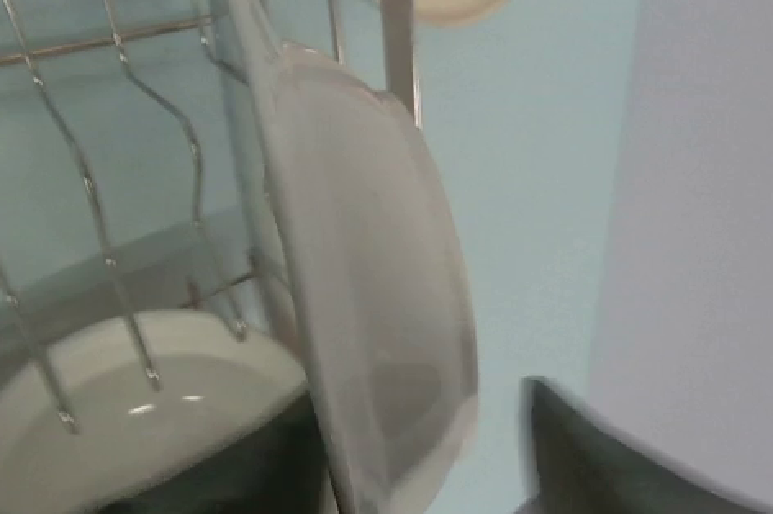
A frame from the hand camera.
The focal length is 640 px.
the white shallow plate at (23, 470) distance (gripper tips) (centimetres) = 15.6
